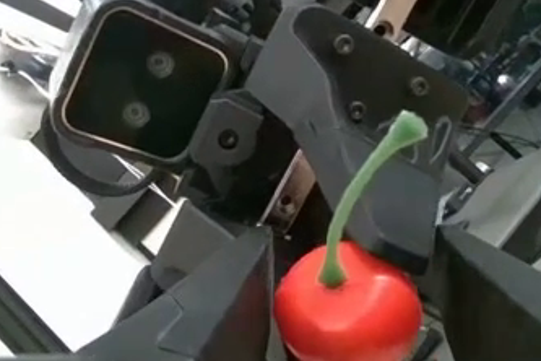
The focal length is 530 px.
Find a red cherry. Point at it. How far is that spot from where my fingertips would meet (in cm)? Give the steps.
Where the fingertips would meet: pixel (361, 246), depth ~ 10.9 cm
Red cherry: pixel (350, 326), depth ~ 8.4 cm
Ahead = object depth - fingertip depth = 8.4 - 10.9 = -2.5 cm
Right of the fingertips ~ -0.4 cm
Down from the fingertips ~ 0.8 cm
Distance = sqrt(ahead**2 + right**2 + down**2) = sqrt((-2.5)**2 + (-0.4)**2 + 0.8**2) = 2.7 cm
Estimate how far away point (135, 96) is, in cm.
15.8
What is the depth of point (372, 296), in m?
0.086
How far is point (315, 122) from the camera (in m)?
0.128
